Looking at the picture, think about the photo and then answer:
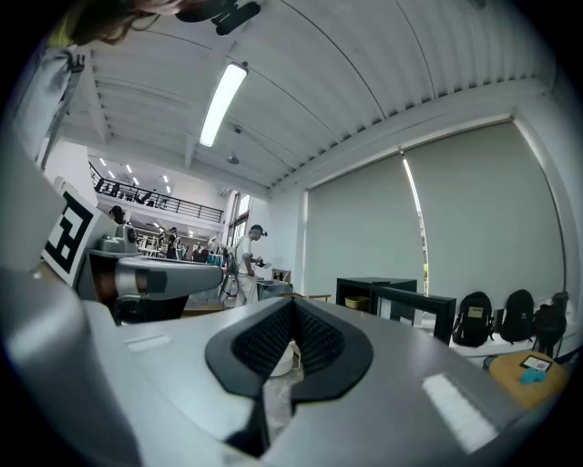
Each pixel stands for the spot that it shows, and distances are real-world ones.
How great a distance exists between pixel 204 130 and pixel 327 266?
248.0 centimetres

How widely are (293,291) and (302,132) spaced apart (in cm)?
243.5

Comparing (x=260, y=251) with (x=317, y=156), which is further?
(x=260, y=251)

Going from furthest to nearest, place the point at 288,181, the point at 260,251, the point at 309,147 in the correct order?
the point at 260,251, the point at 288,181, the point at 309,147

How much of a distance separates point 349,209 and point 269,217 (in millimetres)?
1887

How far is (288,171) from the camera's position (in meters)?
2.63

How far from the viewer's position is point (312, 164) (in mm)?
2242

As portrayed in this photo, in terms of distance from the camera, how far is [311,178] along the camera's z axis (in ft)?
7.83

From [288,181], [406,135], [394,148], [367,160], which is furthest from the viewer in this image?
[288,181]

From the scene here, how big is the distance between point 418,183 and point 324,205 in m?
1.41

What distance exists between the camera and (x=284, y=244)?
2.56 m

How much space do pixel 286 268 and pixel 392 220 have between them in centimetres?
180.2

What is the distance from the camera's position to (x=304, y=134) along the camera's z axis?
69.19 inches

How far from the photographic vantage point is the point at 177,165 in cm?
201.6

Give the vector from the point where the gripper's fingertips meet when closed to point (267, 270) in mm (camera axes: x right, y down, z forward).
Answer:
(-548, 789, 2747)

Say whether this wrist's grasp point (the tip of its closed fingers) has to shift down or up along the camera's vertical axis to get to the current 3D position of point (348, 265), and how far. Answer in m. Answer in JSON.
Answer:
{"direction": "down", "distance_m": 0.420}

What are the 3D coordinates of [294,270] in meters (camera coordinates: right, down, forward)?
(0.023, 0.655, 2.240)

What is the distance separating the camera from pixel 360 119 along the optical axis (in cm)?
141.9

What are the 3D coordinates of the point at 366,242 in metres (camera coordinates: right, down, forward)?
(0.939, 0.142, 1.642)

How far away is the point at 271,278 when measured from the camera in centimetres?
251.8

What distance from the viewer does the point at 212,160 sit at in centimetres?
231.3

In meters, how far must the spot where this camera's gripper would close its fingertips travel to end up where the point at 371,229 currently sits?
1.82

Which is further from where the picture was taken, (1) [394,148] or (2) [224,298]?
(2) [224,298]

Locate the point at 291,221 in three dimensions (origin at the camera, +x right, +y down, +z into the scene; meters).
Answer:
(-0.025, -0.183, 2.536)

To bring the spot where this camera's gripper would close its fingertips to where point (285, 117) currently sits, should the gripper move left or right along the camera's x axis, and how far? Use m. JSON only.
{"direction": "left", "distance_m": 0.093}

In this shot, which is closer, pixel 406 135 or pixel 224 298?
pixel 406 135

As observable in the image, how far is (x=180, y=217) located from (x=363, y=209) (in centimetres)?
608.9
